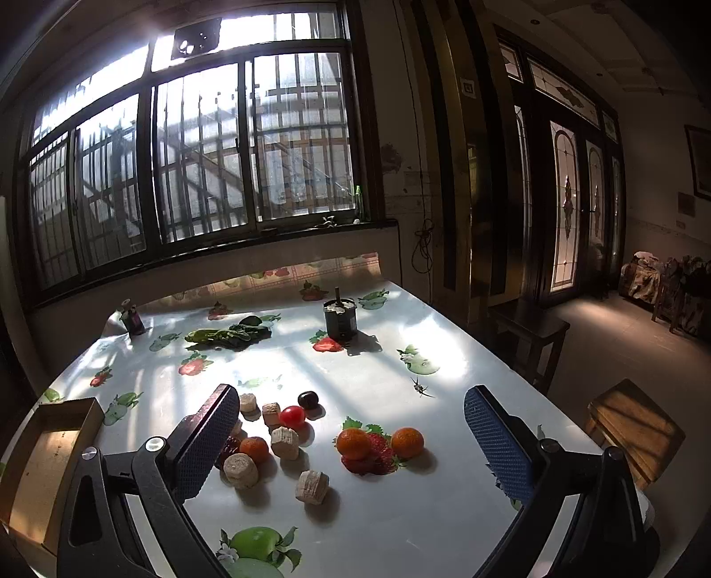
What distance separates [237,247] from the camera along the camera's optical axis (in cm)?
124.2

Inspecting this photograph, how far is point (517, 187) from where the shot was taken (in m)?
1.145

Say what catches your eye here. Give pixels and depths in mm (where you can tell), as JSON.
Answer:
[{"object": "wooden stool", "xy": [633, 426]}, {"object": "box", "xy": [48, 448]}, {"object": "dark plum", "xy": [307, 399], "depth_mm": 321}, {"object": "red tomato", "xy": [291, 415], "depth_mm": 288}]

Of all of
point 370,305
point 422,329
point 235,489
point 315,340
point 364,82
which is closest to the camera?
point 235,489

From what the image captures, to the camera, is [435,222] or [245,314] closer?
[245,314]

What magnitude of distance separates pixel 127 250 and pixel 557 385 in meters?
2.656

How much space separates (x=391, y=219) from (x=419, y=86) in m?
0.852

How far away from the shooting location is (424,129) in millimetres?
1256

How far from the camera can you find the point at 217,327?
0.592 m

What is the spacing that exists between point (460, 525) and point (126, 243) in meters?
1.853

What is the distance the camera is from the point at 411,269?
153.5cm

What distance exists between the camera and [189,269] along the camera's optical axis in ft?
3.925

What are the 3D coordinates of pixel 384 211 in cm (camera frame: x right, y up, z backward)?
(17.9, 50.9, -139.2)

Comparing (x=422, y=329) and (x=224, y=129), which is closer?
(x=422, y=329)

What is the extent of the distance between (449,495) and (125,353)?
70.5cm

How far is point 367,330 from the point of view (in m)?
0.513

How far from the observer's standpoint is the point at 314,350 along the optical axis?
462 mm

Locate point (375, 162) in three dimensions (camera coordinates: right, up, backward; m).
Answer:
(0.129, 0.756, -1.288)
